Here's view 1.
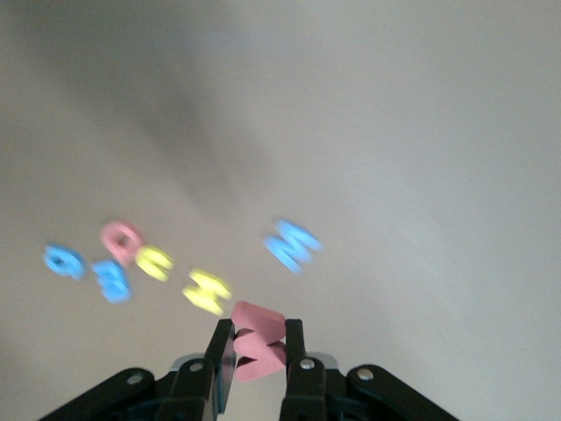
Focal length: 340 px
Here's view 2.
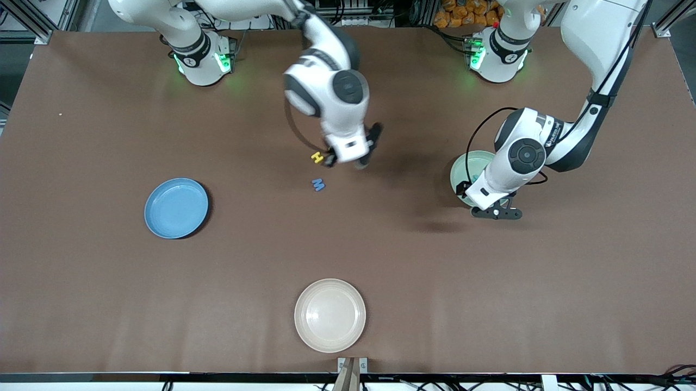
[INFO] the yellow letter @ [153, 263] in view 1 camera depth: 320 millimeters
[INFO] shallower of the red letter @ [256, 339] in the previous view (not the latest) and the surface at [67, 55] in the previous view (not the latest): the red letter @ [256, 339] in the previous view (not the latest)
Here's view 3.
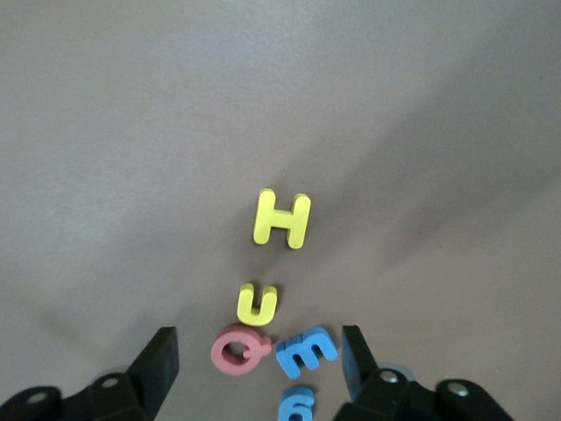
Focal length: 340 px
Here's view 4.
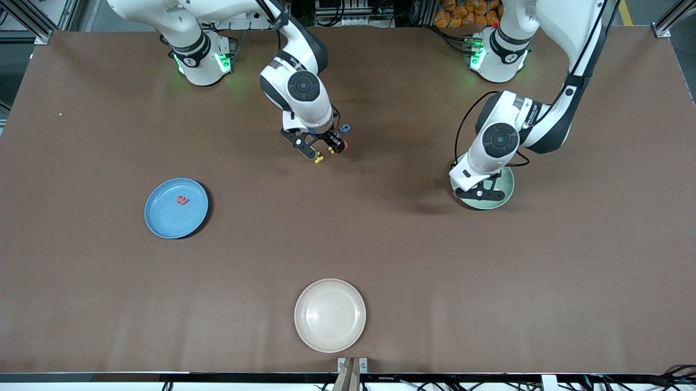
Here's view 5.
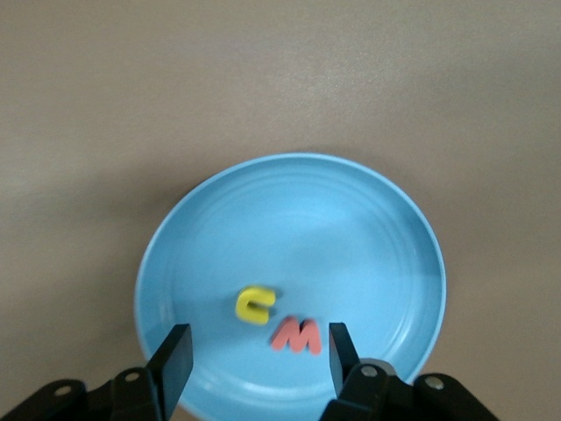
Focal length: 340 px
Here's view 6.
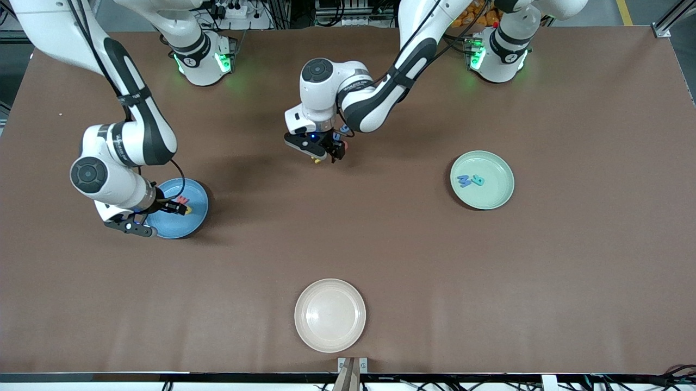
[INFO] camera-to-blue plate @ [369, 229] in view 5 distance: 225 millimeters
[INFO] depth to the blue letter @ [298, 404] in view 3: 233 millimeters
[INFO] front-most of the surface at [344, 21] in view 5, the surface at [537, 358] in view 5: the surface at [344, 21] in view 5
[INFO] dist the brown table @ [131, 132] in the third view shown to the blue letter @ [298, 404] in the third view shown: 206 millimeters
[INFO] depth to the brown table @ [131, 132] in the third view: 186 millimeters
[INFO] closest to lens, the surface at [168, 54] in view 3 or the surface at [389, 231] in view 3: the surface at [168, 54] in view 3
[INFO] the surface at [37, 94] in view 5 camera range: 198 millimeters
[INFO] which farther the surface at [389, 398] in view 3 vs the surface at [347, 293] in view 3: the surface at [347, 293] in view 3
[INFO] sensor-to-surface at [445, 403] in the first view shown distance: 365 millimeters
